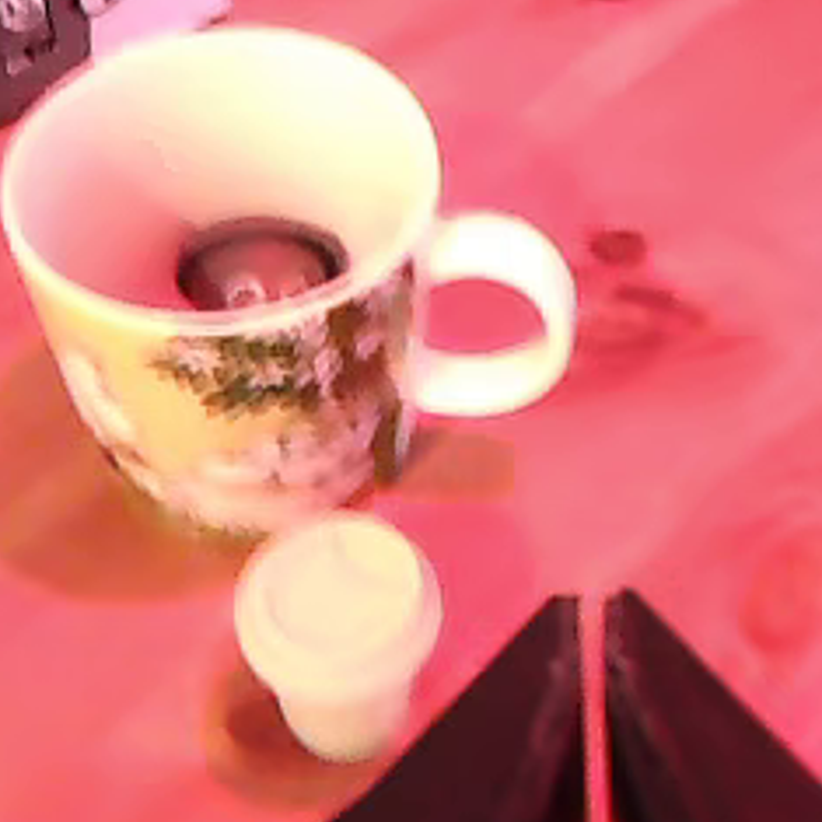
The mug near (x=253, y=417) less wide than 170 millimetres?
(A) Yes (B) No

A

